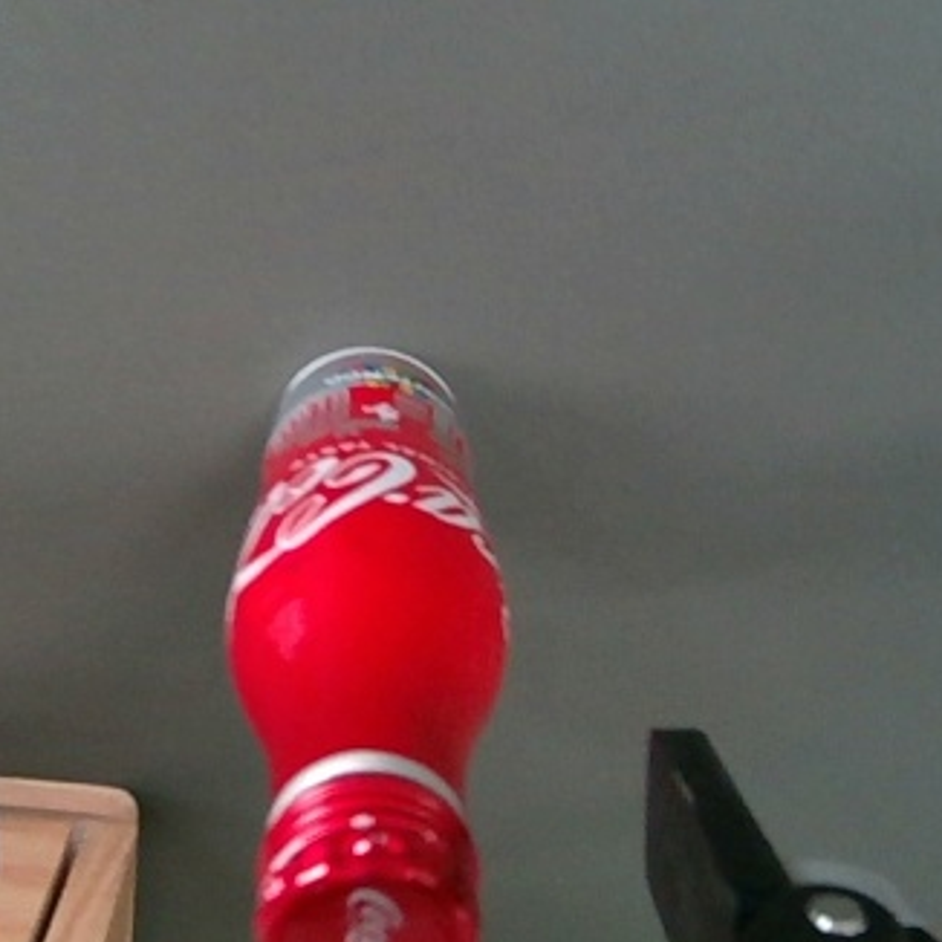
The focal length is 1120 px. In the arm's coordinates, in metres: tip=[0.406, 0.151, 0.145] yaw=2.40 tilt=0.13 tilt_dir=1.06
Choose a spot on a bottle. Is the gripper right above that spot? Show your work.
Bottle: pixel (365, 686)
Spot straight below the gripper: (307, 751)
Error right in the picture ≈ 0.009 m
Error up in the picture ≈ 0.005 m
Picture right, in the arm's axes = (cos(yaw), sin(yaw)) = (cos(2.40), sin(2.40)) = (-0.737, 0.675)
Picture up, in the arm's axes = (-sin(yaw), cos(yaw)) = (-0.675, -0.737)
Move = error right * picture right + error up * picture up = 0.009 * (-0.737, 0.675) + 0.005 * (-0.675, -0.737) = (-0.010, 0.002) m
Target = tip + move = (0.406, 0.151) + (-0.010, 0.002) = (0.396, 0.153) m
Length of the move = sqrt((-0.010)^2 + 0.002^2) = 0.010 m
Lined up (within 0.02 m)? 0.010 < 0.02, so yes
